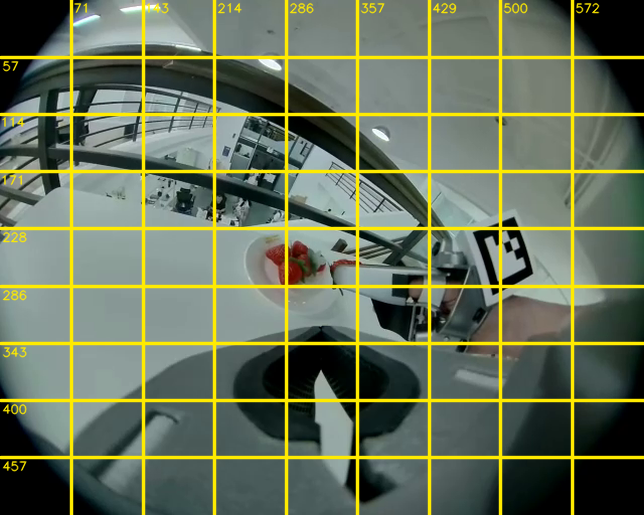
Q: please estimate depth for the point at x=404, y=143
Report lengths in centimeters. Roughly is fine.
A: 389
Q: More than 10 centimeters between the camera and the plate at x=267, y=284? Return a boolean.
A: true
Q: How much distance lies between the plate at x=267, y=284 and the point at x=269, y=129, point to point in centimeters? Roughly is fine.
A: 776
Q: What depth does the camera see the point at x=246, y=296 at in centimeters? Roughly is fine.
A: 17
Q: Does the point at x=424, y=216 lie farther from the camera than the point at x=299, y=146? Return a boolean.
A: false
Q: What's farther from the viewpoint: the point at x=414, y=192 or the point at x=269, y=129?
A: point at x=269, y=129
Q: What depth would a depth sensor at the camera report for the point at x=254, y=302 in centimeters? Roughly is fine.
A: 17
